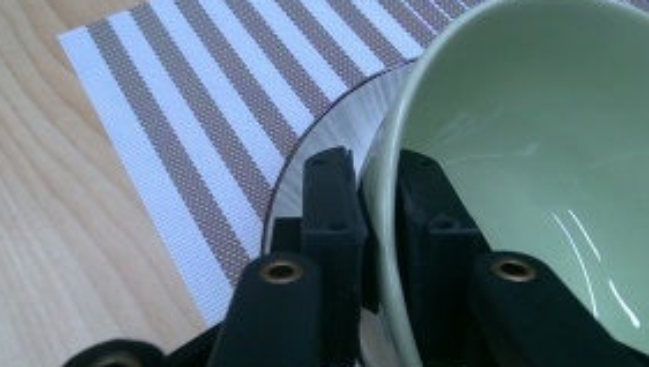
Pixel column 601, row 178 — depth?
I'd estimate 17.1 centimetres.
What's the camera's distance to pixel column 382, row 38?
Approximately 25.3 centimetres.
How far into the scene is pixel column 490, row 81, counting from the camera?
15.8 centimetres.
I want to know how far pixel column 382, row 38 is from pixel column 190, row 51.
Best guess: 9.7 centimetres.
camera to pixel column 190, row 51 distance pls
24.7 centimetres.
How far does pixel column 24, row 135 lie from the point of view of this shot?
Maybe 22.5 centimetres.
